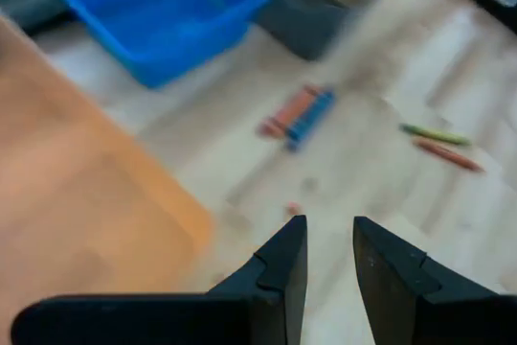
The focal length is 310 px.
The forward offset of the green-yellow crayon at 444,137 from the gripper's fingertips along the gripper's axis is 0.27 m.
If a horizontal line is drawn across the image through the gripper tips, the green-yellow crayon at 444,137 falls above it.
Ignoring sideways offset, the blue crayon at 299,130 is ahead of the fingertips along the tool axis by 0.21 m.
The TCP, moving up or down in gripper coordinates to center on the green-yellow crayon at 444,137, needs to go 0.03 m down.
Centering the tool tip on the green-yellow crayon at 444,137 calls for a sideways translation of 0.16 m right.
